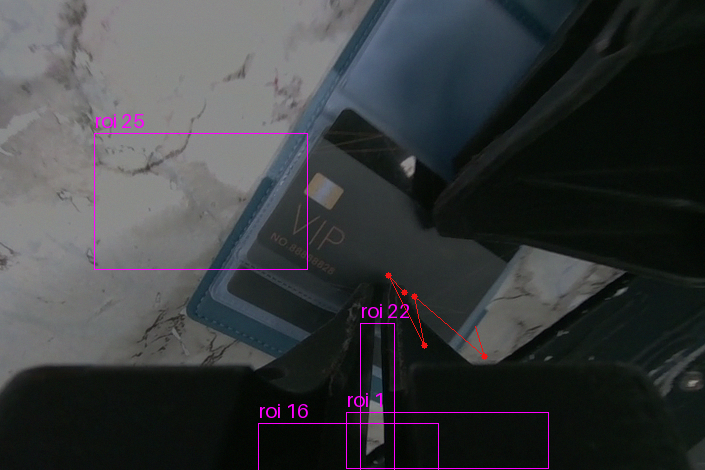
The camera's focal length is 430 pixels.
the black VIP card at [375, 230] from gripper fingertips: 0.025 m
